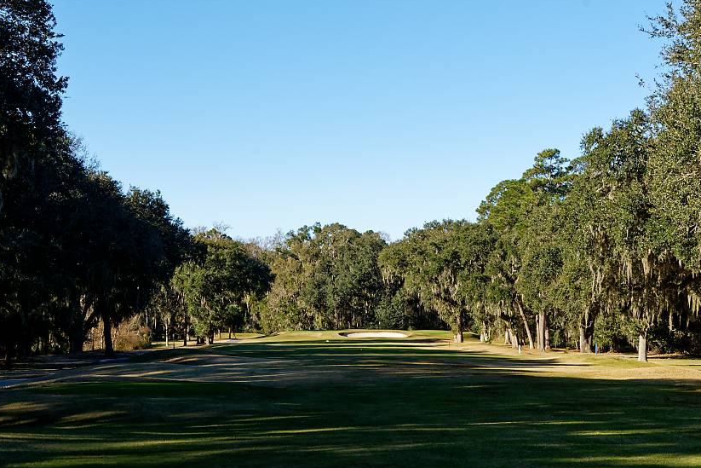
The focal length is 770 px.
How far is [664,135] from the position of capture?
32788 millimetres

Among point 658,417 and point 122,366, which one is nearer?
point 658,417

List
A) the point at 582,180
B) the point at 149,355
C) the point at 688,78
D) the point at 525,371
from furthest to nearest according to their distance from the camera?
the point at 149,355, the point at 582,180, the point at 525,371, the point at 688,78

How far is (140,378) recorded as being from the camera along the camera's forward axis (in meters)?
28.8

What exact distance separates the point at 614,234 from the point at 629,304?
8065 mm

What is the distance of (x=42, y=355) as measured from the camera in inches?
2365

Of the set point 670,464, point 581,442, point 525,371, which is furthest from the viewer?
point 525,371

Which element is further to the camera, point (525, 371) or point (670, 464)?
point (525, 371)

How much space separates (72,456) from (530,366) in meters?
32.9

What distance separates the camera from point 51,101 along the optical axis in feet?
93.8

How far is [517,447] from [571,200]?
38.5 metres

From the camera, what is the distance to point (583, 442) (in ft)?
47.4

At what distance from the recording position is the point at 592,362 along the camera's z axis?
48.4 meters

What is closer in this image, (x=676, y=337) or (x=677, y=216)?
(x=677, y=216)

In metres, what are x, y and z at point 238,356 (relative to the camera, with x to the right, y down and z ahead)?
(-7.82, 8.53, 53.05)

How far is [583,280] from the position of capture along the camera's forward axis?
156 ft

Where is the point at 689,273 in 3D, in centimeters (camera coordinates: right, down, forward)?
(1753, 203, 4005)

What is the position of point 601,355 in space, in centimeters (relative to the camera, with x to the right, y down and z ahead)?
(1957, 944, 6007)

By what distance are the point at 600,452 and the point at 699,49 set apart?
22737mm

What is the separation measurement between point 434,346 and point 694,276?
130 feet

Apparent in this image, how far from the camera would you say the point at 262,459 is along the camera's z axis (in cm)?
1281

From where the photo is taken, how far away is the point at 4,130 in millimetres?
26982

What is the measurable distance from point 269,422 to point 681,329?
168 feet
